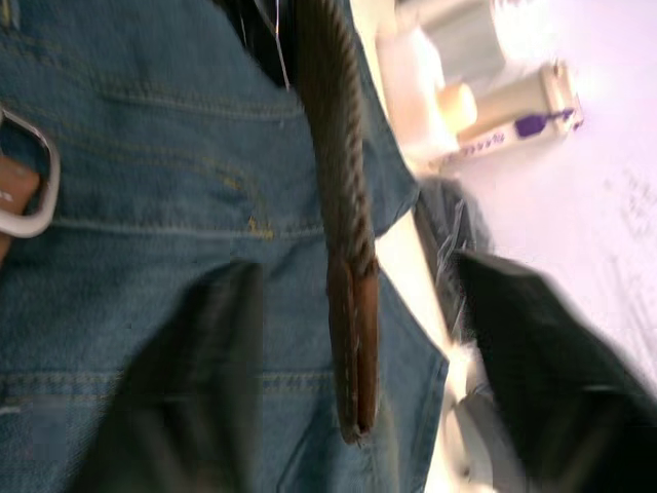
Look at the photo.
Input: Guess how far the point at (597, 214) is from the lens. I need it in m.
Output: It's about 0.496 m away.
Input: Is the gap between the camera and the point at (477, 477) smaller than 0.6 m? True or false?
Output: true
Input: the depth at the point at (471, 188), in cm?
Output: Close to 57.2 cm.
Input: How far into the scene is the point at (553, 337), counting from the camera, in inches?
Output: Maybe 2.6 in.
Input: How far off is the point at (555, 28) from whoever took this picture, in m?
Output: That's 0.527 m.
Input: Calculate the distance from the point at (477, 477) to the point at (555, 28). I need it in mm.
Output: Straight line: 561 mm.
